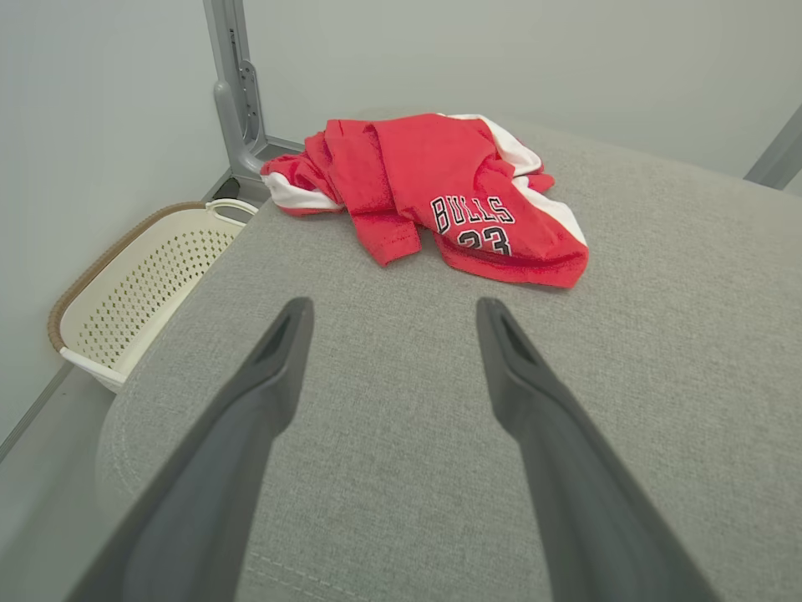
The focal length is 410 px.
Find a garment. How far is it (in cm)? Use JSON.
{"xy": [439, 172], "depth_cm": 30.4}
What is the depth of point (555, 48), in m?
0.657
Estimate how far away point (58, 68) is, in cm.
43.0
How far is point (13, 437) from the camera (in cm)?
46.9
